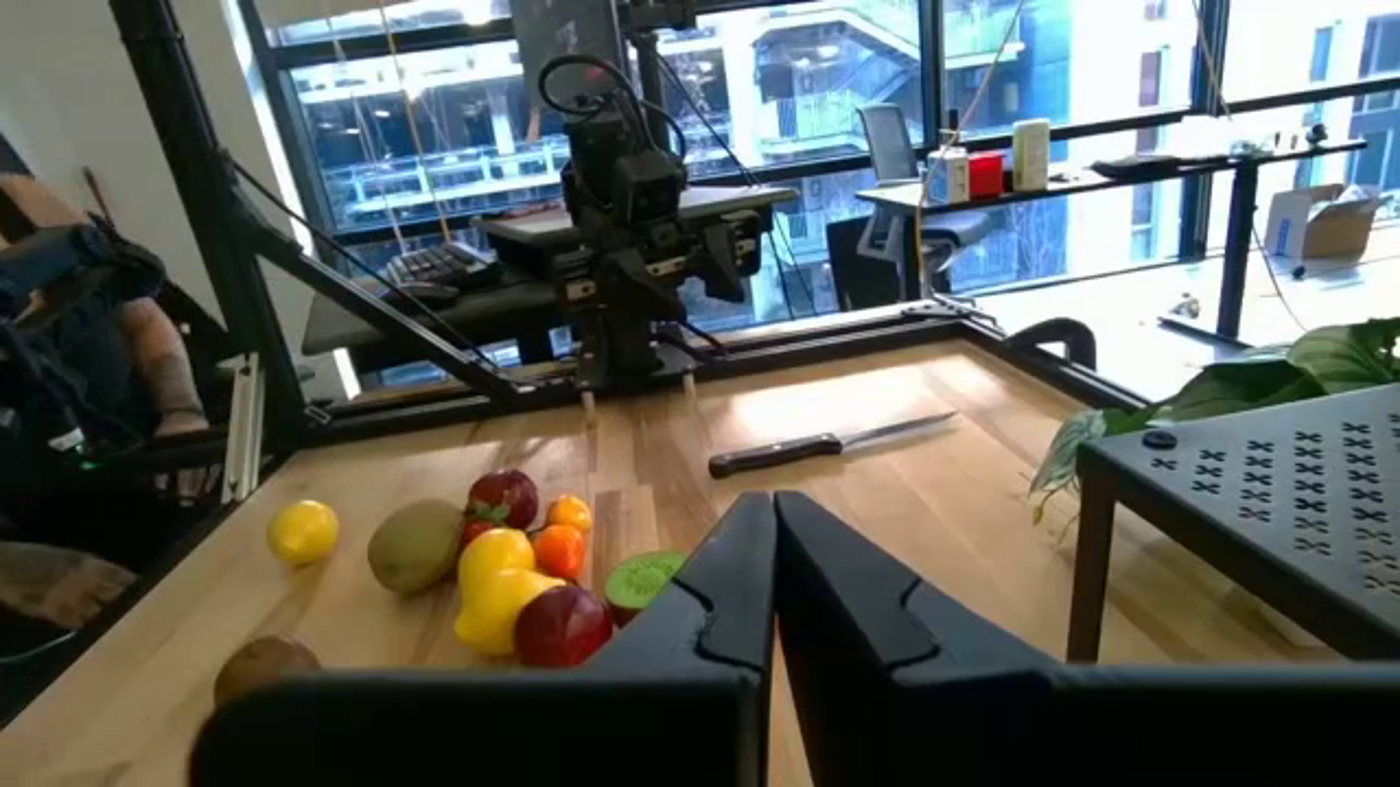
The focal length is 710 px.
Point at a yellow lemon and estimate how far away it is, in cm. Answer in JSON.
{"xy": [302, 532], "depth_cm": 48.6}
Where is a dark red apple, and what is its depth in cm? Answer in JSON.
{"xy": [504, 499], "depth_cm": 47.9}
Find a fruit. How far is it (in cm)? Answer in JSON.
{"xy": [565, 621], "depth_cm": 33.7}
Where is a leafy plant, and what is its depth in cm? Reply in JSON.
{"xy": [1339, 361], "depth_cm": 27.4}
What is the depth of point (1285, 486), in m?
0.187
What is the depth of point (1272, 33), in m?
3.637
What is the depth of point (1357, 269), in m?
3.541
